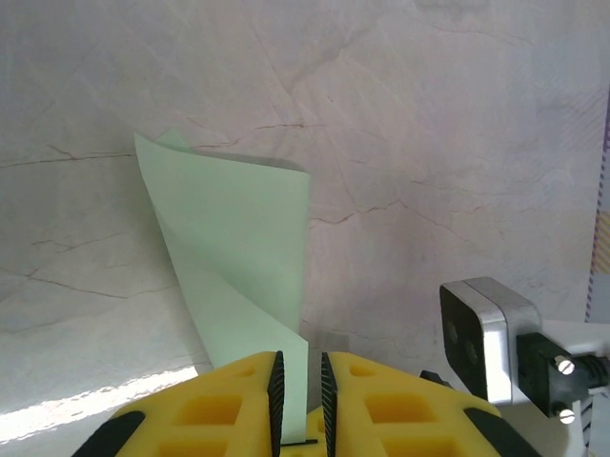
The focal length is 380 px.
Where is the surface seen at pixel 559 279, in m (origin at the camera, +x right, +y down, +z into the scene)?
(0.289, 0.055, 0.411)

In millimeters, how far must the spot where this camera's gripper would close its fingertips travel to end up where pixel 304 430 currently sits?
80

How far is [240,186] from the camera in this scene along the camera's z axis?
158 millimetres

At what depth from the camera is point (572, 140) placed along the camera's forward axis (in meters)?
0.40

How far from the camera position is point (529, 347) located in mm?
129

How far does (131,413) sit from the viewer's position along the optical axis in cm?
6.3

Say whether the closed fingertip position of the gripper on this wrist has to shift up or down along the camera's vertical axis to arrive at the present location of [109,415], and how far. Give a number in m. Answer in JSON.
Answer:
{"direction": "down", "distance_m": 0.032}

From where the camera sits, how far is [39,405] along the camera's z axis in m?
0.12

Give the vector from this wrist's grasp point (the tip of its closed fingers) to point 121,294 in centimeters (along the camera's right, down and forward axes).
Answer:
(-6.5, -1.2, 4.1)

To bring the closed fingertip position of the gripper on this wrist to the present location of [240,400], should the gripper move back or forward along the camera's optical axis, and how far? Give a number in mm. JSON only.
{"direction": "back", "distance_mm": 25}

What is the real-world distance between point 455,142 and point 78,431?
26.0 cm

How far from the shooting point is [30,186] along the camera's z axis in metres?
0.11

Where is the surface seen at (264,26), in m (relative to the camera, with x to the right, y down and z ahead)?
(-0.015, -0.087, 0.159)

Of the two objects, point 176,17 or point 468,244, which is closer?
point 176,17

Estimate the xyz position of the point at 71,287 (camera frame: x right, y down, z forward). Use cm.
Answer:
(-7.6, 1.9, 12.4)

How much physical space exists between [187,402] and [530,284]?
38.2 centimetres

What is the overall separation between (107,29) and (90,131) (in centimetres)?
3.5

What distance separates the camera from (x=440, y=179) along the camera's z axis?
25.1 cm

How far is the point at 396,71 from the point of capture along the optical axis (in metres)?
0.21

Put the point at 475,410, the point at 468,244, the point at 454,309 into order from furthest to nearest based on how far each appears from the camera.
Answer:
the point at 468,244
the point at 454,309
the point at 475,410

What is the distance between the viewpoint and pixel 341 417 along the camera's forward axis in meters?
0.06

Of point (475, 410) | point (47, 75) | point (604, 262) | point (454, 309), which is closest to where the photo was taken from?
point (475, 410)

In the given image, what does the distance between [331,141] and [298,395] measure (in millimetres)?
119

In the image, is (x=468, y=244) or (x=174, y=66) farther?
(x=468, y=244)

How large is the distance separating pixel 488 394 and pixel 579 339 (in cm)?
3.7

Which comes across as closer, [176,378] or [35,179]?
[35,179]

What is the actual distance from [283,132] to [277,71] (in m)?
0.03
